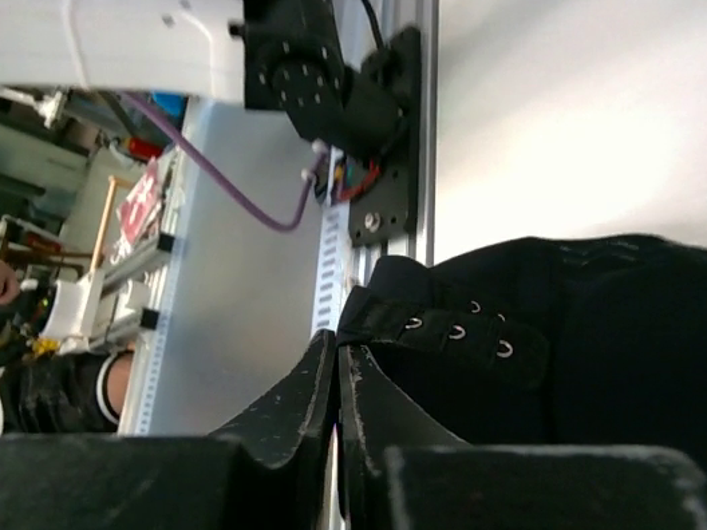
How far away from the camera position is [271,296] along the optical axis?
0.52 meters

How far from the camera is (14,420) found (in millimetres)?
936

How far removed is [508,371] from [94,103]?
4.03m

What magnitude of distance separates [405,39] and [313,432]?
0.44m

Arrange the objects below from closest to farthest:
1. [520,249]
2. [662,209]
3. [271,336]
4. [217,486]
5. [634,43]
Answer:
[217,486] → [520,249] → [662,209] → [634,43] → [271,336]

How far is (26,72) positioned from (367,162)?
0.25 meters

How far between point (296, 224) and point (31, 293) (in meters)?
0.68

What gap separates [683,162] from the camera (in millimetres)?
253

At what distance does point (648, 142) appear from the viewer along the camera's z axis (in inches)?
10.62

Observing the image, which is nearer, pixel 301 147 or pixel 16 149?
pixel 301 147

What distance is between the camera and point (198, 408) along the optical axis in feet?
1.89

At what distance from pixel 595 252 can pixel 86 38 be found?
31.5cm

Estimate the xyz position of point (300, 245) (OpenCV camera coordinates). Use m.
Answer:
(-0.051, -0.019, 0.508)

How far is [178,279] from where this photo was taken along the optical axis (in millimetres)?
737

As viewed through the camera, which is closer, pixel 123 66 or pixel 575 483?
pixel 575 483

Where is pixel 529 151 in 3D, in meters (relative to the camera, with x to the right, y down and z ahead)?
(0.110, -0.071, 0.329)

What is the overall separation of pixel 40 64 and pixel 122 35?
5.5 centimetres

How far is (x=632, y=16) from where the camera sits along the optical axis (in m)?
0.30

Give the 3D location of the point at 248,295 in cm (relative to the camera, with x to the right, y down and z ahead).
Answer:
(-11.3, 3.2, 56.3)

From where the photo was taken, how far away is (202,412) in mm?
563

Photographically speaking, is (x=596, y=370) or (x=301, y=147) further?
(x=301, y=147)

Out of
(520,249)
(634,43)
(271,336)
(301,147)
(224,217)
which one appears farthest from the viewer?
(224,217)

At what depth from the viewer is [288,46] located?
336 mm
